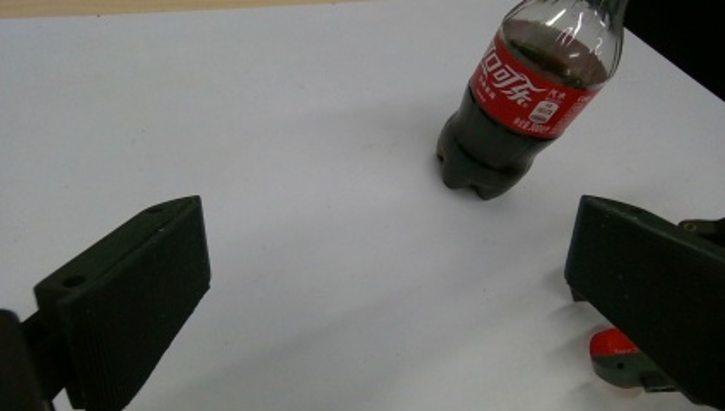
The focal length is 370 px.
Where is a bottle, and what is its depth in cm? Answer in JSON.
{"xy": [549, 60], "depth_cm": 17.6}
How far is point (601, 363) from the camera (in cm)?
17.9
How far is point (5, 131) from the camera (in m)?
0.209
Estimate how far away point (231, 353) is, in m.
0.169
